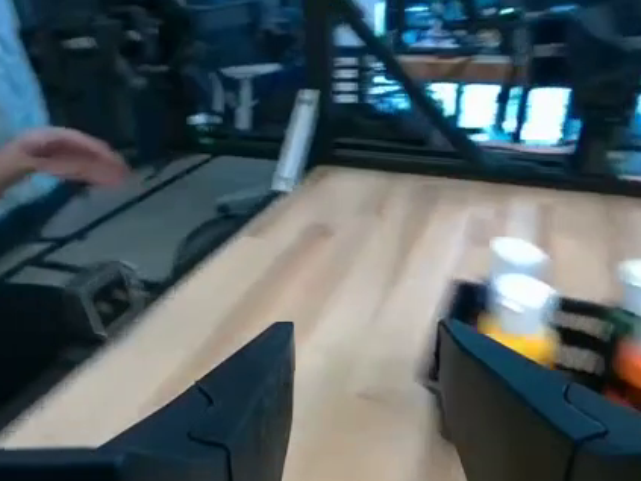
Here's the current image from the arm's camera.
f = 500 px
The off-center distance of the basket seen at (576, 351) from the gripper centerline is 15.3 cm right.
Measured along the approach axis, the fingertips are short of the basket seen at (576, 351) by 18.9 cm.
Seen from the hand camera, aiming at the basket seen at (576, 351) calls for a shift down.
